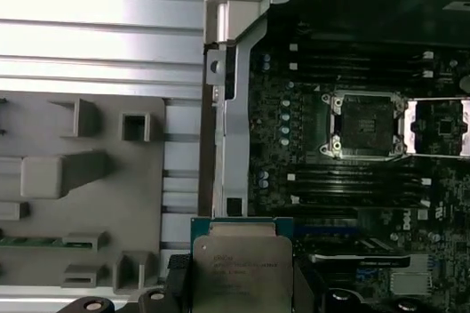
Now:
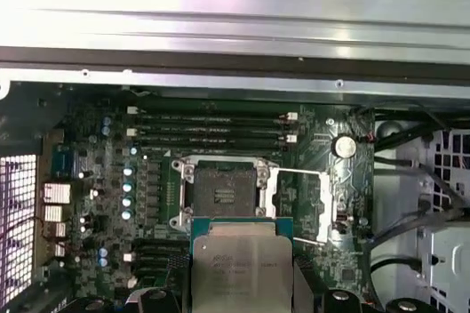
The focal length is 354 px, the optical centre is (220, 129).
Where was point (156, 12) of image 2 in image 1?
out of view
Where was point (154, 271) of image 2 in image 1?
[308, 192]
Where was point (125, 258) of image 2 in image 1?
[288, 178]
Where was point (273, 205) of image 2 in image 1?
[411, 132]
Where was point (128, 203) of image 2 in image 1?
[287, 130]
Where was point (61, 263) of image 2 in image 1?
hidden
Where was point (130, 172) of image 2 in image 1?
[288, 103]
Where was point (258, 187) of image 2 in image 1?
[395, 118]
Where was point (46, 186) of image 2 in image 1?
hidden
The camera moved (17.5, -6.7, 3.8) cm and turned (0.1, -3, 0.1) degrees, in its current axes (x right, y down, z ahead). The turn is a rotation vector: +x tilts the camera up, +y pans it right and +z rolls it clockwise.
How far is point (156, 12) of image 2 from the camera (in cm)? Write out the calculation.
Same point in image 1: out of view, so can't triangulate
Estimated depth ~ 36.4 cm
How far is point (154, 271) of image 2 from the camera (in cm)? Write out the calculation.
Same point in image 1: (308, 192)
Lens distortion: small
With the camera's turn undone = (308, 192) rotated by (-0.1, 3, -0.1) degrees = (328, 193)
Shift in x = 328 - 154 = 174 px
Pixels from centre = 328 - 220 = 108 px
Depth = (focal length * move right - pixels from centre * move ahead) / shift = (354 * 17.5 - 108 * 3.8) / 174 = (6195 - 410.4) / 174 = 5784.6 / 174 = 33.2 cm
